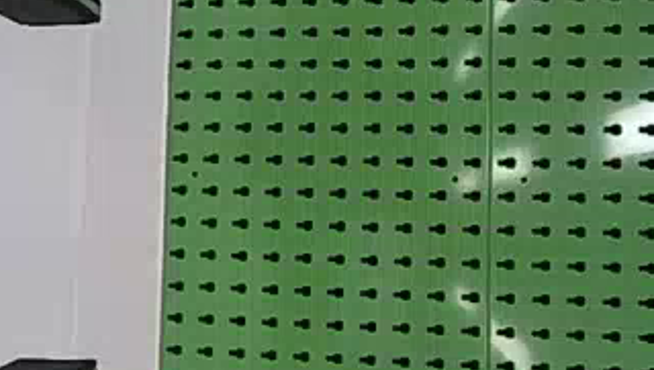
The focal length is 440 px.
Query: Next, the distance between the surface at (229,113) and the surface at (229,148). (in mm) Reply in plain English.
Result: Taking depth into account, the surface at (229,113) and the surface at (229,148) are 56mm apart.
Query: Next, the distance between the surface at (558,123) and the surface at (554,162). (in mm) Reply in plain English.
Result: Taking depth into account, the surface at (558,123) and the surface at (554,162) are 55mm apart.
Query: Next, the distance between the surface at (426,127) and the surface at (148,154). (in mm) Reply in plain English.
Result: Taking depth into account, the surface at (426,127) and the surface at (148,154) are 409mm apart.
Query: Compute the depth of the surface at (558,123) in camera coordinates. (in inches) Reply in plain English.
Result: The surface at (558,123) sits 24.9in from the camera.
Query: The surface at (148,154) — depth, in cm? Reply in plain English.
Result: From the lens, the surface at (148,154) is about 64.4cm away.
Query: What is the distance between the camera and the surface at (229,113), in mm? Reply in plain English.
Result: The camera is separated from the surface at (229,113) by 688mm.
